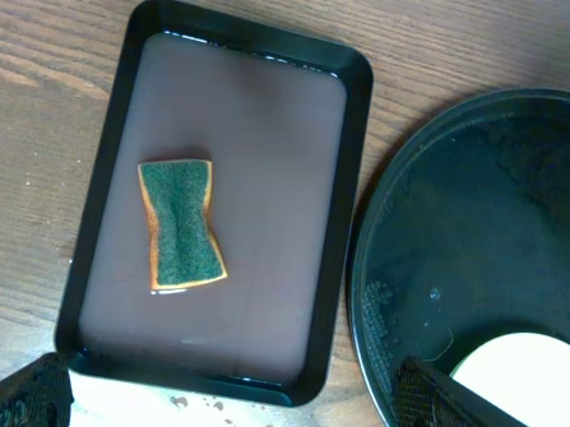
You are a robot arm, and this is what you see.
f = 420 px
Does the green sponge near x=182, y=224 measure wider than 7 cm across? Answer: no
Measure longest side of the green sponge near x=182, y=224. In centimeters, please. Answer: 9.2
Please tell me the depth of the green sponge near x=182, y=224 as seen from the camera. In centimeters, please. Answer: 29.9
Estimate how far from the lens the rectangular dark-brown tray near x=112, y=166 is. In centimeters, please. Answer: 31.7
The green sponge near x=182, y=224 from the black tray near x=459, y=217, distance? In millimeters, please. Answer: 235
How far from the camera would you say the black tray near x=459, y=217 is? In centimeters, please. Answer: 35.1
